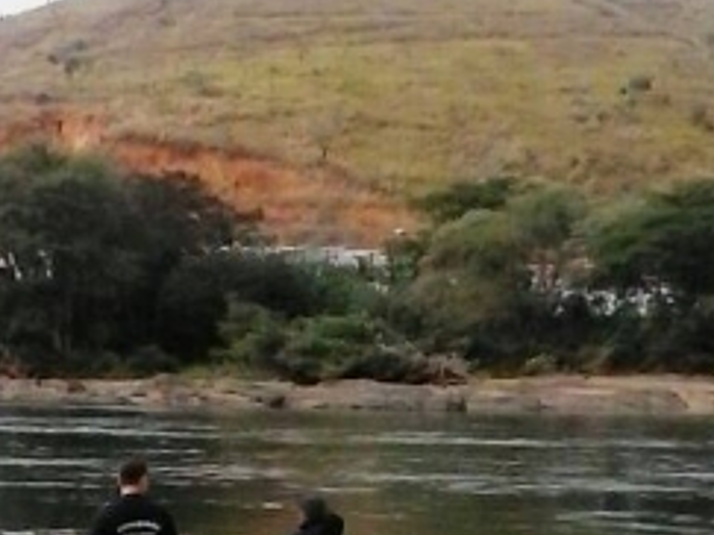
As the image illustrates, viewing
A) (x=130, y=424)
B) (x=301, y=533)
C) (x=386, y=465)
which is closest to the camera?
(x=301, y=533)

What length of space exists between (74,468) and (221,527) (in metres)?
13.2

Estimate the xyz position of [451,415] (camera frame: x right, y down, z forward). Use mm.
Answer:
(3401, 5386, 75282)

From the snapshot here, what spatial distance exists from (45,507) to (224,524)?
442 centimetres

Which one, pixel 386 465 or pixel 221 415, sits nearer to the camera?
pixel 386 465

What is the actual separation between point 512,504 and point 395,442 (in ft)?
62.9

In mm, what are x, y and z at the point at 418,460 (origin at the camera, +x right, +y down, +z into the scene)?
(1463, 4571, 49209)

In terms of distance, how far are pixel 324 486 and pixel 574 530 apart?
813 cm

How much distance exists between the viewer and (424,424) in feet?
222

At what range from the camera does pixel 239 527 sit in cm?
3124

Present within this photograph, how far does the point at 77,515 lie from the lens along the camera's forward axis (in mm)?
33236

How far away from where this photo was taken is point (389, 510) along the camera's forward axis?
116 feet

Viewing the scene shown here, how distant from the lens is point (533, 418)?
244 feet

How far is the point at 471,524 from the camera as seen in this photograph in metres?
33.2

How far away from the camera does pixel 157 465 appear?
45111 mm

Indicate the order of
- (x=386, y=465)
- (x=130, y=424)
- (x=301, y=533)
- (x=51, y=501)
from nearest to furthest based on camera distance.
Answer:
(x=301, y=533), (x=51, y=501), (x=386, y=465), (x=130, y=424)

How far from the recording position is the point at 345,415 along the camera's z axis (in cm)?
7329

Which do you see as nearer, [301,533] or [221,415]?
[301,533]

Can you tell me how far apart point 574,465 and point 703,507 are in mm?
10734

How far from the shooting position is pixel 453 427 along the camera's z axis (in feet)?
216

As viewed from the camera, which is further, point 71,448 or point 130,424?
point 130,424

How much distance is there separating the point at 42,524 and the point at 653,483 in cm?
1654

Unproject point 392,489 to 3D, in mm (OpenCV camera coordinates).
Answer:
(680, 4276, 39893)
